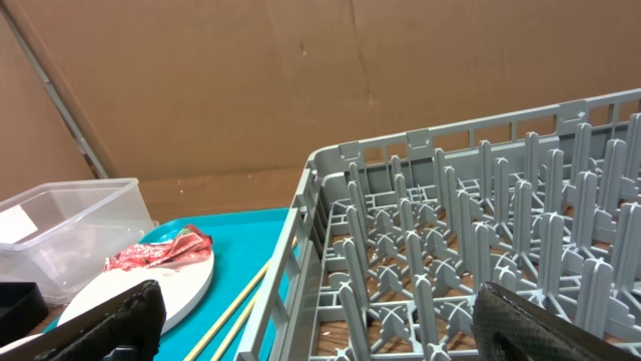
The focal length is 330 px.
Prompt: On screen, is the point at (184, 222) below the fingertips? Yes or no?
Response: No

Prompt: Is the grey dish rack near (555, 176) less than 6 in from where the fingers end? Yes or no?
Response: No

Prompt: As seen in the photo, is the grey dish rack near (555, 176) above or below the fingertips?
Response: Above

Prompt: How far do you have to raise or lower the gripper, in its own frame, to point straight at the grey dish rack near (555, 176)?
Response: 2.7 in down

